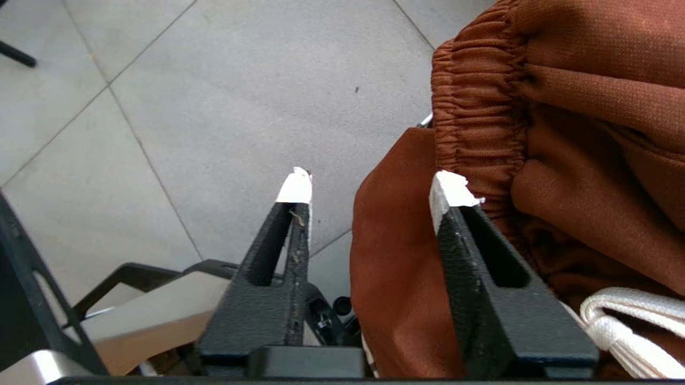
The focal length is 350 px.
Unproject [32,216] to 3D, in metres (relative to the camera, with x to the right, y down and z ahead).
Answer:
(-0.795, 0.052, 0.867)

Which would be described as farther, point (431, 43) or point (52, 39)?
point (52, 39)

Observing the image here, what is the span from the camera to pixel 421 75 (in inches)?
23.11

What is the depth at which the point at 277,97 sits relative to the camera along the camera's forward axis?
2.205 feet

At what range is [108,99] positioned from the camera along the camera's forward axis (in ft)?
2.64

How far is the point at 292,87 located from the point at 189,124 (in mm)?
244

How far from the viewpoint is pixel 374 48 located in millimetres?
614

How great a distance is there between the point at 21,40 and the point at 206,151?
68.2cm

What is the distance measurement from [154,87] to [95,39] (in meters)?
0.23

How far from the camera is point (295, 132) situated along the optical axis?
2.157ft

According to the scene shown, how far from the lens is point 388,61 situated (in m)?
0.60

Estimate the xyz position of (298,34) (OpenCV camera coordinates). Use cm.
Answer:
(-9.1, -31.2, 66.5)

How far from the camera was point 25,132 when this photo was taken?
90.0 centimetres

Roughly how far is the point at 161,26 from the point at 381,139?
57.6cm

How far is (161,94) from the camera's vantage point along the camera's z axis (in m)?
0.76

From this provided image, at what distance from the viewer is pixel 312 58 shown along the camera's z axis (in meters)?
0.65

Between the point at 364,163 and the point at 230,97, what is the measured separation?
314 mm

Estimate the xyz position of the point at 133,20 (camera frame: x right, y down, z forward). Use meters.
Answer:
(-0.487, -0.403, 0.784)

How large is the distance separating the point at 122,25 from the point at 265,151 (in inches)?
19.49
